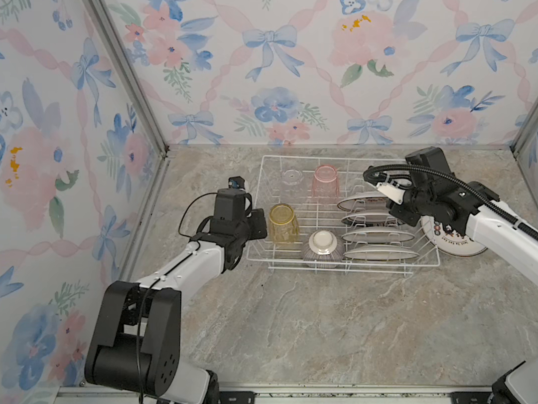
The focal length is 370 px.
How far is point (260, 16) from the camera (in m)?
0.933
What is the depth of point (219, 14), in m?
0.932
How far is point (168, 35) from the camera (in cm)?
96.8
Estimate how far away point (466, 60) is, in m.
1.026
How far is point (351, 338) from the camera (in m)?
0.849
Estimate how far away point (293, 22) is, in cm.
95.0
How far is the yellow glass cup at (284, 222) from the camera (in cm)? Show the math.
True size ≈ 10.4 cm
Edges: (284, 201), (284, 243)
Apparent size = 243 - 201 = 42 px
Depth = focal length · true size / apparent size = 370 · 10.4 / 42 = 91.6 cm
